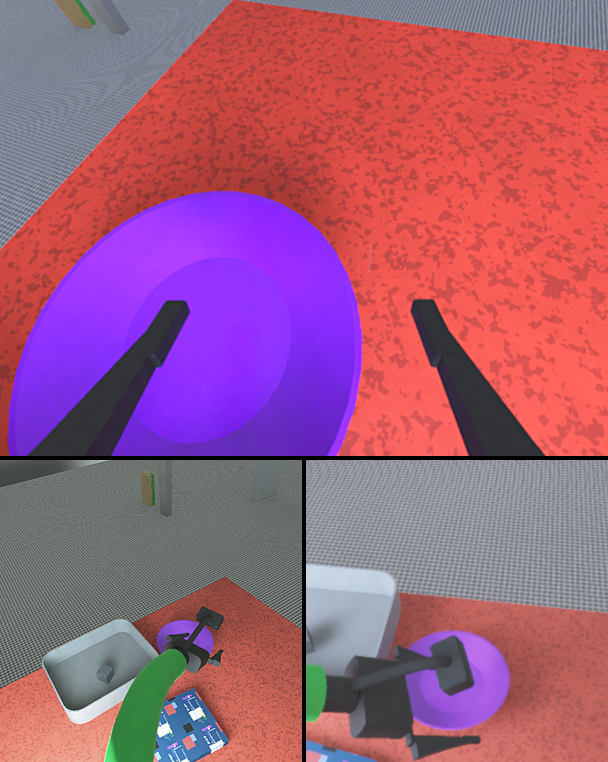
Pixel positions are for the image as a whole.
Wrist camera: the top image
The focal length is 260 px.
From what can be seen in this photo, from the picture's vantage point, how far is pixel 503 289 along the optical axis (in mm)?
141

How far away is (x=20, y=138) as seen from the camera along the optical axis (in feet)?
5.488

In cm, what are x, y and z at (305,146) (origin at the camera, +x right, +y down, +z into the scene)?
(0.3, -6.4, 20.6)

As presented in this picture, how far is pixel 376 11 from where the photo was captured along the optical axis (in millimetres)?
1863

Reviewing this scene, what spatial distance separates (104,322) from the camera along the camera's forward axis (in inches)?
6.02

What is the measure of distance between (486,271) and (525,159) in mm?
96

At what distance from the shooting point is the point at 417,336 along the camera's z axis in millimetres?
136

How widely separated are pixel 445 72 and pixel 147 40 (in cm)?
251.4

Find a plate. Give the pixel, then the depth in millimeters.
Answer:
(229, 362), 139 millimeters

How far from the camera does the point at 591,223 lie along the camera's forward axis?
151mm

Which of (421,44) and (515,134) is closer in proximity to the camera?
(515,134)

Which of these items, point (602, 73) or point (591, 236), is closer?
point (591, 236)

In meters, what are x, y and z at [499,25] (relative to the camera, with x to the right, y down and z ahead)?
(1.287, -1.325, 1.643)

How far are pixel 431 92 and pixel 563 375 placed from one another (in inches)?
8.48

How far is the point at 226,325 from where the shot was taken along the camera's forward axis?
14.8cm

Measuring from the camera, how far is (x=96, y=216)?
0.656 ft

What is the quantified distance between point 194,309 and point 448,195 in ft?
0.590

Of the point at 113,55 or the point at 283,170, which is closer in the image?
the point at 283,170
